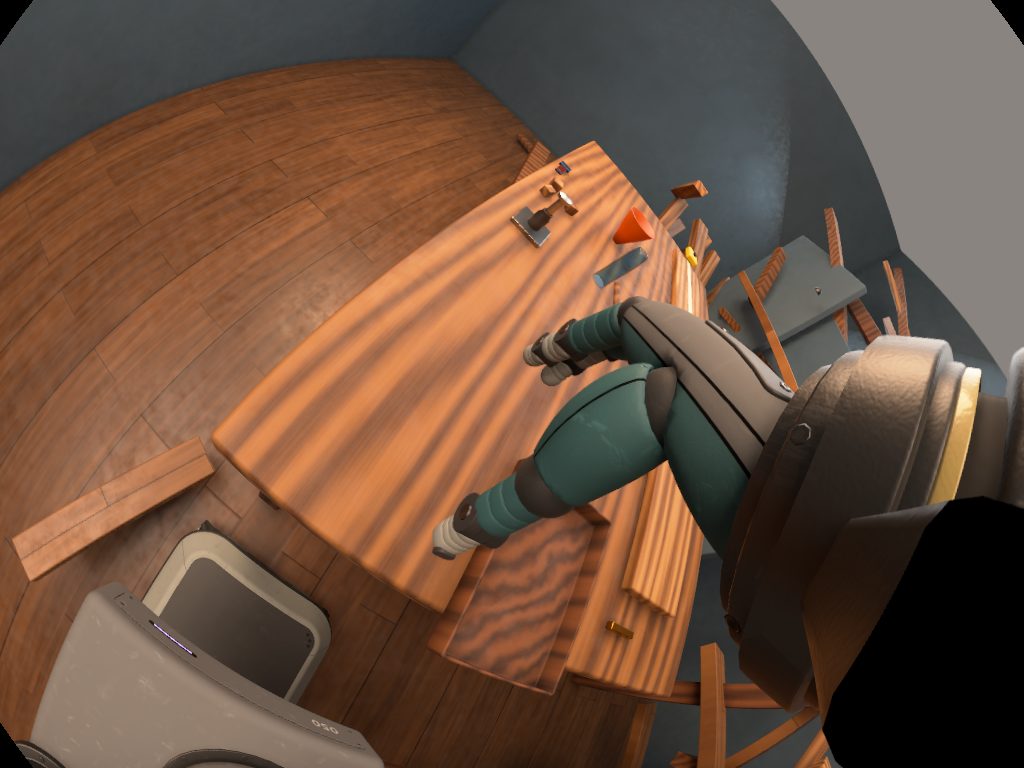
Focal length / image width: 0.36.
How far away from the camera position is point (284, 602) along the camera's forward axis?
607 millimetres

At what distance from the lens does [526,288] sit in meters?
0.70

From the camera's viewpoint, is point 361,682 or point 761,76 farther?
point 761,76

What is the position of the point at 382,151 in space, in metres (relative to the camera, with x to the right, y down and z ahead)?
(-0.670, -1.203, 1.572)

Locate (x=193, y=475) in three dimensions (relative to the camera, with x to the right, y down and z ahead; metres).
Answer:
(-0.742, 0.213, 0.618)

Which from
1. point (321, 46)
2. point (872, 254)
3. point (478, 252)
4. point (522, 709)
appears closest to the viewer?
point (478, 252)

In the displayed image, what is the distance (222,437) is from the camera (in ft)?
0.96

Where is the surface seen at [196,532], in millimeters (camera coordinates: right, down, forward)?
(-708, 333, 569)

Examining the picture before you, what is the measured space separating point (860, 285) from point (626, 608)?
2029 millimetres

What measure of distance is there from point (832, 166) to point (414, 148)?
3.32 meters

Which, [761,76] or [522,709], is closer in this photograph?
[522,709]

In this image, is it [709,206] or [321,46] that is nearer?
[321,46]

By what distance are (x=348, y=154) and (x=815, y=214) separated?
3.62 metres

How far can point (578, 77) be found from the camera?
2366mm

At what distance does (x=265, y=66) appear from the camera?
1.16m

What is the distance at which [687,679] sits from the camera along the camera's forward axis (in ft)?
4.73

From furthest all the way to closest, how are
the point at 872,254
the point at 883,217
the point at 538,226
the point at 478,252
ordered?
the point at 872,254 → the point at 883,217 → the point at 538,226 → the point at 478,252

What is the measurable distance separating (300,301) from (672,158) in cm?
306.8

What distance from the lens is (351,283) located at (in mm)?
1251

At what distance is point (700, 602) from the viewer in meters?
1.78

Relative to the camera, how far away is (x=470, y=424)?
1.669 feet

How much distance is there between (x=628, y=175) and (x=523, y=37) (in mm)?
1616

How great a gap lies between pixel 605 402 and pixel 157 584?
0.96 meters
